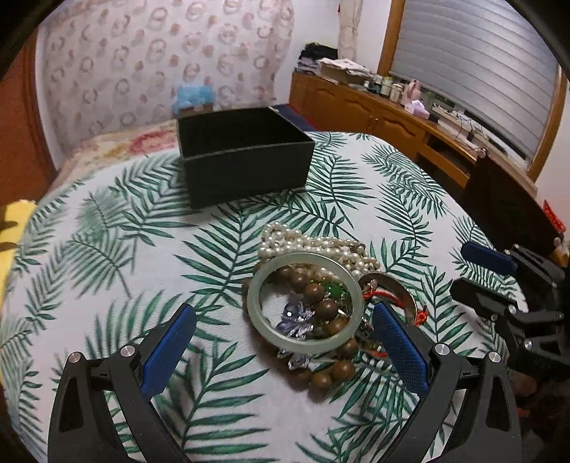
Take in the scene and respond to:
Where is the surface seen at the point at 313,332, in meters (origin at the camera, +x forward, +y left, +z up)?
(0.122, -0.017, -0.054)

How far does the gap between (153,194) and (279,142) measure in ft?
0.551

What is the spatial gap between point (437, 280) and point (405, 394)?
0.120 metres

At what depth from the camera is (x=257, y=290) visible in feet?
0.432

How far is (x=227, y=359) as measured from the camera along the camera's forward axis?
12.1 cm

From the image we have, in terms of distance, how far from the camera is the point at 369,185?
26.8cm

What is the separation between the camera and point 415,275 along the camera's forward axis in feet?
0.598

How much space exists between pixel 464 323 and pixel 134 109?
2.260 m

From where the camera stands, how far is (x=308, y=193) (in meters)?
0.237

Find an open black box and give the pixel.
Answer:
(246, 167)

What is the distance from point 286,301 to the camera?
152mm

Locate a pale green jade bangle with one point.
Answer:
(257,285)

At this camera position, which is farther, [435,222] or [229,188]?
[435,222]

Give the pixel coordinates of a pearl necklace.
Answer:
(314, 246)

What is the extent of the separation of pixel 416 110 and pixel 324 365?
59.44 inches

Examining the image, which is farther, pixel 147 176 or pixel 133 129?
pixel 133 129

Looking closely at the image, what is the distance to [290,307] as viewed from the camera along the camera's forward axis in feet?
0.455

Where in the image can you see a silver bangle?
[403,290]

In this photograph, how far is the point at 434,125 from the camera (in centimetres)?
103.1

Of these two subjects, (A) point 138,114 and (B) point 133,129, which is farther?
(A) point 138,114

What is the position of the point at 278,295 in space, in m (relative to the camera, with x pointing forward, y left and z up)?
(0.155, 0.005, -0.038)
